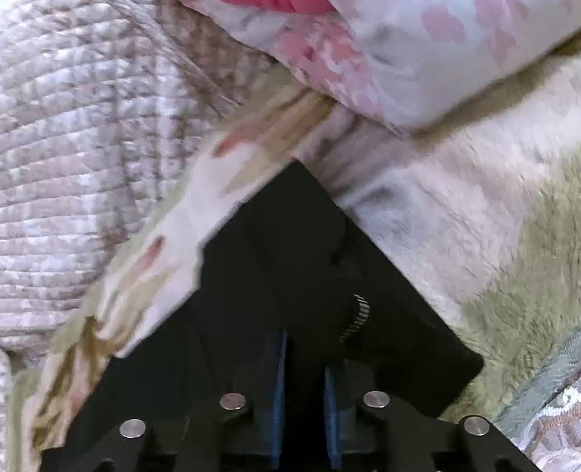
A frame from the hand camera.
The z-distance from the camera to the surface at [521, 90] is 15.5 centimeters.
The camera sees the surface at [500, 56] at a depth of 12.6 centimeters.
The surface at [503, 178] sits 12.9 centimeters from the camera.
The camera's distance to the surface at [25, 280] is greater than its distance to the surface at [125, 95] by 6.7 centimeters.
The distance separating the surface at [503, 178] and the surface at [500, 56] is roughly 6.9 centimeters.
